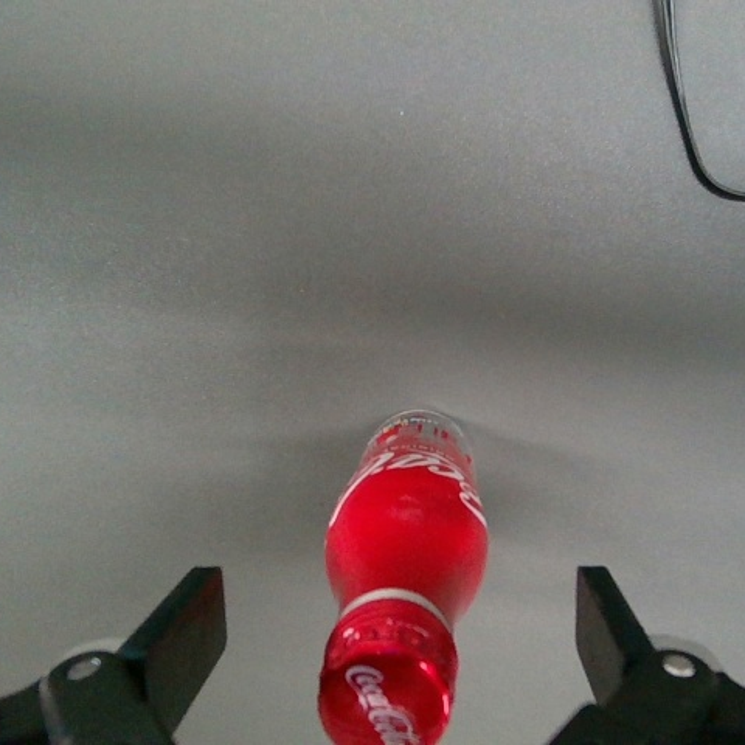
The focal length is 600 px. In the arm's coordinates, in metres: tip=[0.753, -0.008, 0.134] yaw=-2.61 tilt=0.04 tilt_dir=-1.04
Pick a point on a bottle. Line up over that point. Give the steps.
Bottle: pixel (404, 550)
Spot straight below the gripper: (393, 578)
Gap right in the picture ≈ 0.003 m
Gap up in the picture ≈ 0.007 m
Picture right, in the arm's axes = (cos(yaw), sin(yaw)) = (cos(-2.61), sin(-2.61)) = (-0.862, -0.507)
Picture up, in the arm's axes = (-sin(yaw), cos(yaw)) = (0.507, -0.862)
Move = gap right * picture right + gap up * picture up = 0.003 * (-0.862, -0.507) + 0.007 * (0.507, -0.862) = (0.001, -0.008) m
New position = tip + move = (0.753, -0.008) + (0.001, -0.008) = (0.754, -0.016) m
Length of the move = sqrt(0.001^2 + (-0.008)^2) = 0.008 m
Lined up already (within 0.02 m)? 0.008 < 0.02, so yes
